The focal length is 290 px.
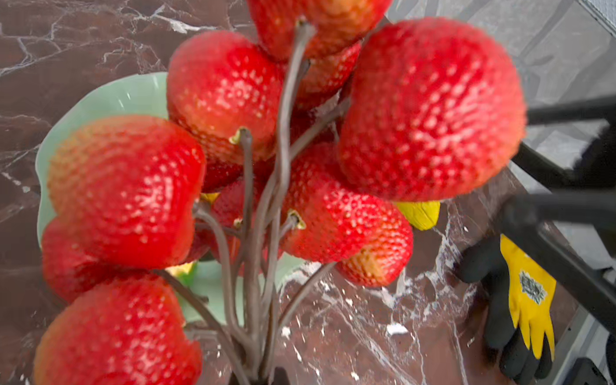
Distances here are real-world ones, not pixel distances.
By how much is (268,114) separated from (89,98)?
9.23 inches

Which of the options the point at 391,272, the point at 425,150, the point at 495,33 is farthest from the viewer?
the point at 495,33

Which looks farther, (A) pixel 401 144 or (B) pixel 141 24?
(B) pixel 141 24

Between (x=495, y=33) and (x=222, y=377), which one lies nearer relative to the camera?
(x=222, y=377)

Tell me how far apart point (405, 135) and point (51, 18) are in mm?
444

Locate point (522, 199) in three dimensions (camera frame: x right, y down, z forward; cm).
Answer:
(8.4, 0.4, 13.3)

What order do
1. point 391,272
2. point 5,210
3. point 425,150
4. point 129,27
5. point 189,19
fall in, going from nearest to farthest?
1. point 425,150
2. point 391,272
3. point 5,210
4. point 129,27
5. point 189,19

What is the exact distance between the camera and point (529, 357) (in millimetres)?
369

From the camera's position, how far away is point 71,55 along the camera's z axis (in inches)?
12.10

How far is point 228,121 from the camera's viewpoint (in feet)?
0.249

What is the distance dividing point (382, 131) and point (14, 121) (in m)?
0.352

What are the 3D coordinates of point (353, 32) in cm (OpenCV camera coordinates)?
(1.0, -3.4, 7.3)

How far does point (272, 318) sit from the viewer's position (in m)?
0.085

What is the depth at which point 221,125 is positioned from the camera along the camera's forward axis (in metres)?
0.076

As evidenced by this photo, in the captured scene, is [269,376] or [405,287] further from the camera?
[405,287]

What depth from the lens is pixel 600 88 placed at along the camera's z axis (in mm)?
539

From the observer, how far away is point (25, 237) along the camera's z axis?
21.4 cm

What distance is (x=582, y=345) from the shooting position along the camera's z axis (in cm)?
45.7

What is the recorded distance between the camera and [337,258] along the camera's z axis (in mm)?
97

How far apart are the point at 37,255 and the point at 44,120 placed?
132 mm

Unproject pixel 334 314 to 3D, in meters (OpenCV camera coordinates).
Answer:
(0.026, 0.121, 0.311)

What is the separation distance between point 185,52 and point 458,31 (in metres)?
0.064

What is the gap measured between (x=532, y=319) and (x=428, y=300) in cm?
13.3
